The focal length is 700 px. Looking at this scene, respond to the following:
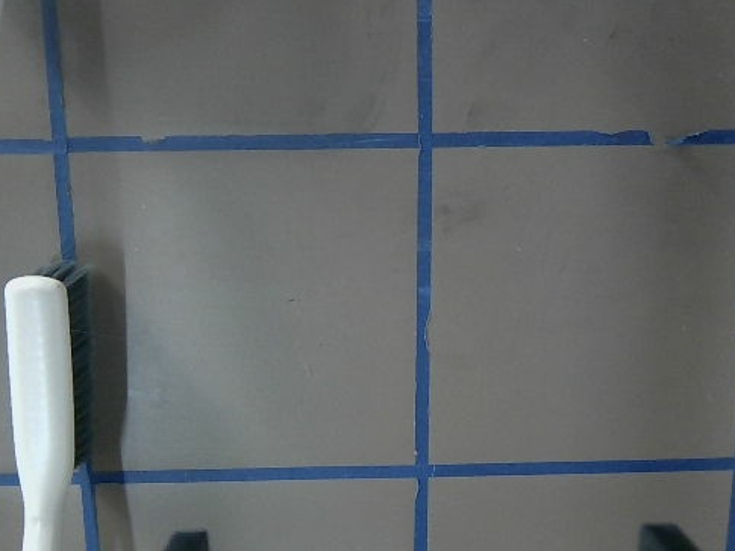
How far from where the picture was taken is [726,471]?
0.516 metres

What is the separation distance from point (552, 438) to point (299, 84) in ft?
1.008

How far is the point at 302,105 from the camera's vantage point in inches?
18.29

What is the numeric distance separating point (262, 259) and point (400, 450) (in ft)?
0.559

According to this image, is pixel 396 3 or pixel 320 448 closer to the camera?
pixel 396 3

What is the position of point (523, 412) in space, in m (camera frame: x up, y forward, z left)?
(-0.099, 0.505, -0.113)

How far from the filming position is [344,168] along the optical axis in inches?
18.60

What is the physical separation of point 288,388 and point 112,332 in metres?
0.128

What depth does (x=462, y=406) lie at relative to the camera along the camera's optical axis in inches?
19.81

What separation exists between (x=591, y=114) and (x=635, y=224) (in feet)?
0.269

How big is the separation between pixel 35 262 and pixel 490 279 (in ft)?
1.026

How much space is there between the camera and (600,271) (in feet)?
1.598

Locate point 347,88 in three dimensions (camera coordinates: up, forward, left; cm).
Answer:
(12.3, 46.3, 1.3)

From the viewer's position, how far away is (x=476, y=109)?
1.531ft

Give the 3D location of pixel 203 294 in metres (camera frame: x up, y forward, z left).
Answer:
(-0.013, 0.486, 0.113)

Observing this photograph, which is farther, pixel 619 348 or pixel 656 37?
pixel 619 348

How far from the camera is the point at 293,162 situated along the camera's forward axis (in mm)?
471

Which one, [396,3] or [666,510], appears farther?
[666,510]

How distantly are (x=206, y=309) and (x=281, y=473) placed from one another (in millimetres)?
132

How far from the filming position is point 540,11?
17.96 inches

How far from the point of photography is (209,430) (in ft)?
1.652
